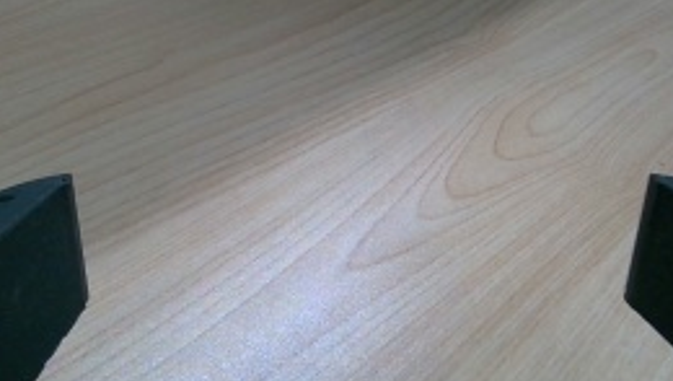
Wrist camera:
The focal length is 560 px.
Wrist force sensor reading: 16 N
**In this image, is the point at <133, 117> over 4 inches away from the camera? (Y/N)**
Y

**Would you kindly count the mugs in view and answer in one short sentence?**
There are zero mugs in view.

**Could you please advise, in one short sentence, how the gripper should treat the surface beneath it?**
Please approach it slowly and avoid pressing or dragging the fingers, so it doesn't get scratched.

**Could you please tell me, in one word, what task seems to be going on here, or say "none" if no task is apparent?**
None

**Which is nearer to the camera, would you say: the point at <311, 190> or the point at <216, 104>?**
point at <311, 190>

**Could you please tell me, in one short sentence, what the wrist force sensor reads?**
The wrist force sensor reads 16 N.

